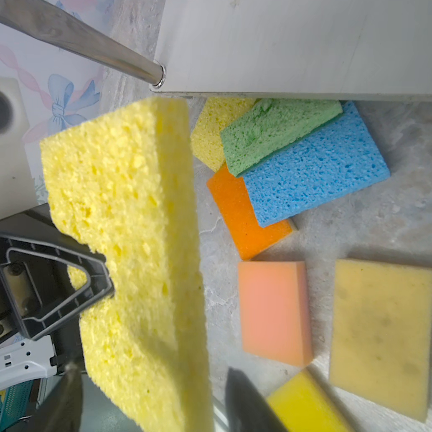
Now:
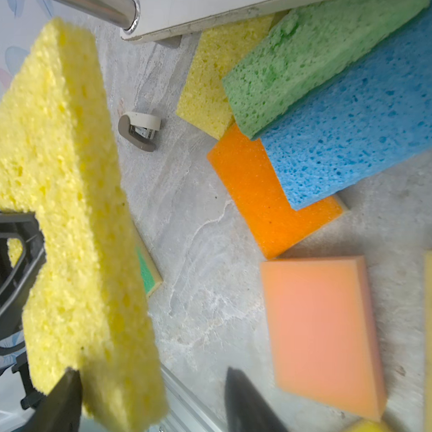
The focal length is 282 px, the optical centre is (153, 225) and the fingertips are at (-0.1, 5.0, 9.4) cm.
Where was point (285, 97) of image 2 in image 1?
[258, 153]
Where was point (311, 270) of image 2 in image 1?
[270, 269]
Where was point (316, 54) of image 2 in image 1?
[278, 130]
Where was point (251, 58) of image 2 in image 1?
[240, 121]
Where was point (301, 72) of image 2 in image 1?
[269, 139]
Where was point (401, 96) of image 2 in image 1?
[326, 162]
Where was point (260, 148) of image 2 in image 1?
[242, 183]
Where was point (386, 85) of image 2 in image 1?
[319, 154]
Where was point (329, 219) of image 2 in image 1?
[283, 235]
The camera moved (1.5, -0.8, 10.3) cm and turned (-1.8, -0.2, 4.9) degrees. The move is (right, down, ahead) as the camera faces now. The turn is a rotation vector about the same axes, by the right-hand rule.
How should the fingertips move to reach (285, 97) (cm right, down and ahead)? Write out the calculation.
Same point in image 1: (258, 153)
Lens distortion: small
With the camera's turn undone = (258, 153) rotated by (1.8, 0.2, -4.9) degrees = (253, 135)
Disparity in y = 135 - 97 = 38 px
Pixels from centre = 135 - 225 = -90 px
Depth = (focal length × move down - pixels from centre × move ahead) / disparity = (282 × (-0.8) - (-90) × 10.3) / 38 = (-225.6 - (-927)) / 38 = 701.4 / 38 = 18.5 cm
Right of the camera ≈ 8.7 cm
Down from the camera ≈ -7.9 cm
From the fingertips = (right, down, depth) - fingertips = (8.7, -7.9, 18.5) - (-0.1, 5.0, 9.4) = (8.8, -12.9, 9.1) cm
Would the fingertips close on that exact spot? no
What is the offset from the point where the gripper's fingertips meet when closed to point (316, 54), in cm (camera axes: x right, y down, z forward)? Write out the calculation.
Same point in image 1: (278, 130)
Lens distortion: small
With the camera's turn undone = (278, 130) rotated by (1.8, 0.2, -4.9) degrees = (272, 109)
Disparity in y = 109 - 54 = 55 px
Pixels from centre = 109 - 225 = -116 px
Depth = (focal length × move down - pixels from centre × move ahead) / disparity = (282 × (-0.8) - (-116) × 10.3) / 55 = (-225.6 - (-1194.8)) / 55 = 969.2 / 55 = 17.6 cm
Right of the camera ≈ 10.3 cm
Down from the camera ≈ -10.1 cm
From the fingertips = (right, down, depth) - fingertips = (10.3, -10.1, 17.6) - (-0.1, 5.0, 9.4) = (10.4, -15.1, 8.2) cm
Would the fingertips close on that exact spot? no
